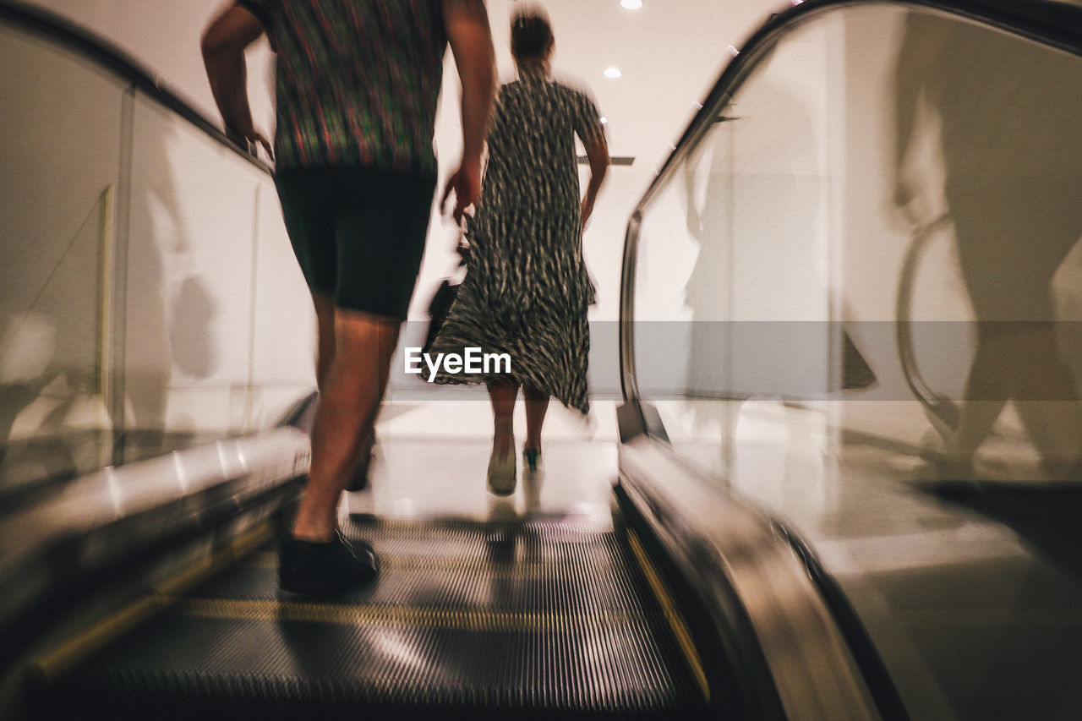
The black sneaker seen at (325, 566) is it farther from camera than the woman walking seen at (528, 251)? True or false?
false
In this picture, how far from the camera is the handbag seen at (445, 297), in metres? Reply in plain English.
The distance from the camera to the handbag seen at (445, 297) is 2.403 metres.
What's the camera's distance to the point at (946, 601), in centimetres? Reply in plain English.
The camera sees the point at (946, 601) at a depth of 147.2 centimetres.
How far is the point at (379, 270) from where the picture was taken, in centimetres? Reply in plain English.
The depth of the point at (379, 270) is 152.8 centimetres.
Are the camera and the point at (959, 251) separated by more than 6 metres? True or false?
false
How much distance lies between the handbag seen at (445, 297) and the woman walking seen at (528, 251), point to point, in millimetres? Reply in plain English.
Measured in 3D, the distance from the handbag seen at (445, 297) to the woman walking seen at (528, 251) is 321 millimetres.
